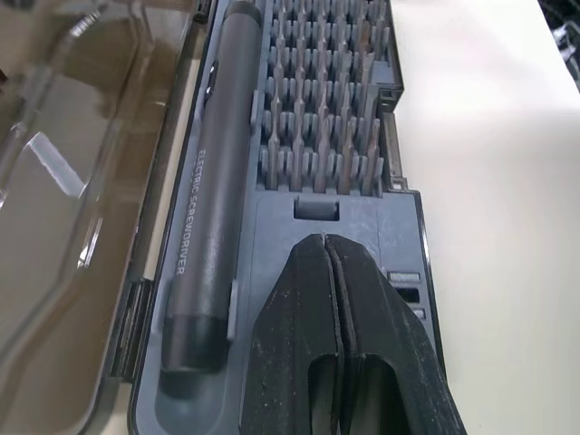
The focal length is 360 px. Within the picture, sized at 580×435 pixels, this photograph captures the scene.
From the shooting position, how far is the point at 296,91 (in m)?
0.134

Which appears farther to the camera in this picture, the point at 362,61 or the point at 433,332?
the point at 362,61

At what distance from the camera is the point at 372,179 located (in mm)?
121

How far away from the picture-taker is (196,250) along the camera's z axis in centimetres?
9.6

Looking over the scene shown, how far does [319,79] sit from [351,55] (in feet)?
0.057

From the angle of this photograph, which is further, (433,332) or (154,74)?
(154,74)

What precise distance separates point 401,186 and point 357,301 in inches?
2.62

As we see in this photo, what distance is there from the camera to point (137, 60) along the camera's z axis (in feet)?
0.520

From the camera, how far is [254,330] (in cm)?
6.5

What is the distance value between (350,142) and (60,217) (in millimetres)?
104

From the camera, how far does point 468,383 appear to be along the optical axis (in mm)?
108

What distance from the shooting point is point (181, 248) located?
99 millimetres

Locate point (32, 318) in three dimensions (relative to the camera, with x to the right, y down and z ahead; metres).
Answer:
(-0.079, 0.031, 0.108)

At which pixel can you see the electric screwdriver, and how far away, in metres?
(209, 208), 0.102 metres

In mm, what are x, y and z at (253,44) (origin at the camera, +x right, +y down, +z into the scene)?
(-14, -69, 140)

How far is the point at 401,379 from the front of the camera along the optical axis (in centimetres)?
5.4

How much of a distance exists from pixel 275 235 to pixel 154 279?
37 mm

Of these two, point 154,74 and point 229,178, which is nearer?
point 229,178
